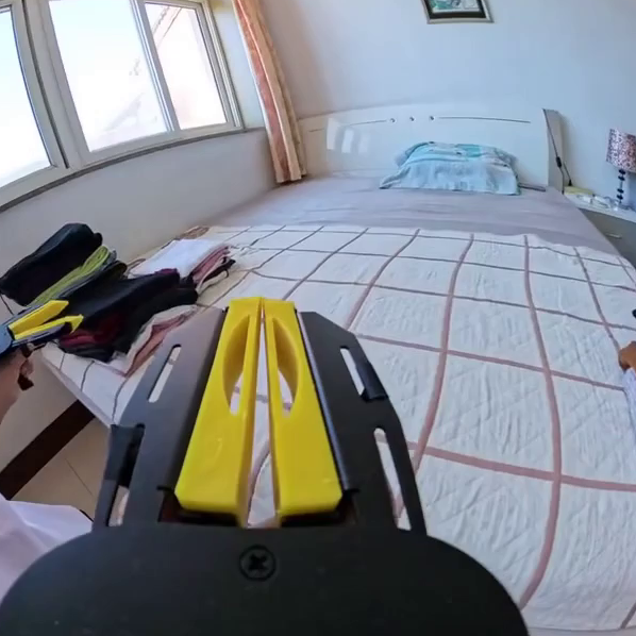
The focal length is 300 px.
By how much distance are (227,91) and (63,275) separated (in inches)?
84.40

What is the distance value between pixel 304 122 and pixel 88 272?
2200 millimetres

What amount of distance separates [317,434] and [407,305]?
0.63 m

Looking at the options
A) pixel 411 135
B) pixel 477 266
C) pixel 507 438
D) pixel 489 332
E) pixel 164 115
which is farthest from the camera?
pixel 411 135

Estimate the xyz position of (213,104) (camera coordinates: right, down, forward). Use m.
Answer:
(-0.759, -1.731, 1.960)

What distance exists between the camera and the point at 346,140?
222.3cm

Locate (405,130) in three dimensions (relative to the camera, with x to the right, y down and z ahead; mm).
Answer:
(702, -1400, 1991)

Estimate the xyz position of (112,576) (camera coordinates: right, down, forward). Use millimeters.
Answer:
(-34, 45, 31)

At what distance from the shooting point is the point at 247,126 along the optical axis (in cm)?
218.6

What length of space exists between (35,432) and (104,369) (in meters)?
1.10

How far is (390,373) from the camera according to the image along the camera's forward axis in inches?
19.68

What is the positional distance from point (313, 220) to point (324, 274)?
618mm

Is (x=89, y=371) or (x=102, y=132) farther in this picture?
(x=102, y=132)

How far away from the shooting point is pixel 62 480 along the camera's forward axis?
0.98m

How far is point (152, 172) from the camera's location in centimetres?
140.7

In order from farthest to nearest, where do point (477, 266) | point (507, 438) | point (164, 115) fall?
point (164, 115)
point (477, 266)
point (507, 438)

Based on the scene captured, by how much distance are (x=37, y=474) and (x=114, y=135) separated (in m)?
2.02

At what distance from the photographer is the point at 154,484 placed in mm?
53

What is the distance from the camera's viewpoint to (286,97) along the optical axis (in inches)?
80.88

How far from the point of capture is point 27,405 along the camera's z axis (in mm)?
983

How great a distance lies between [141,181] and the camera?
1362 millimetres

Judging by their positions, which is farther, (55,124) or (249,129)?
(249,129)

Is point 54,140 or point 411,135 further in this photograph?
point 411,135
